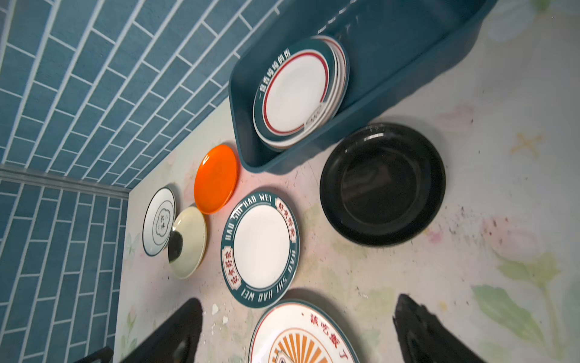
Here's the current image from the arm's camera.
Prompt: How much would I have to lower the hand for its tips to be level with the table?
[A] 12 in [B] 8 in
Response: B

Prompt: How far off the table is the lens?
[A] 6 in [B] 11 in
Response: B

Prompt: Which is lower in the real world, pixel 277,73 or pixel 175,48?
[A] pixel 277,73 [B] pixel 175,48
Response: A

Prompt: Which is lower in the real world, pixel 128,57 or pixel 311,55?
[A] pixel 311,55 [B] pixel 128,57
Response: A

